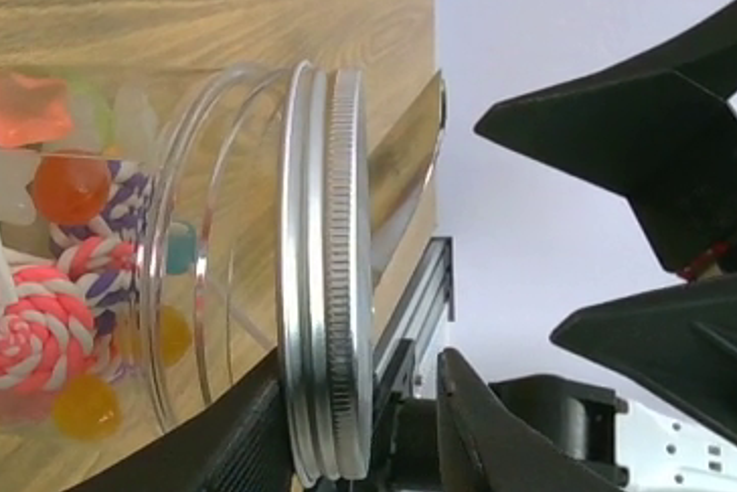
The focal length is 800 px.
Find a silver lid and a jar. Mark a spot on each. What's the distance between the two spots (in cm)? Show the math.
Silver lid: at (324, 221), depth ≈ 12.6 cm
Jar: at (118, 235), depth ≈ 13.7 cm
Offset in the image plane ≈ 3.7 cm
Depth offset = 13.7 − 12.6 = 1.1 cm
Distance = √(offset in the image plane² + depth offset²) = √(3.7² + 1.1²) = 3.9 cm
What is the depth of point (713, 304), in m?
0.200
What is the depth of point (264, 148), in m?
0.148
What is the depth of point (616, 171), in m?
0.289
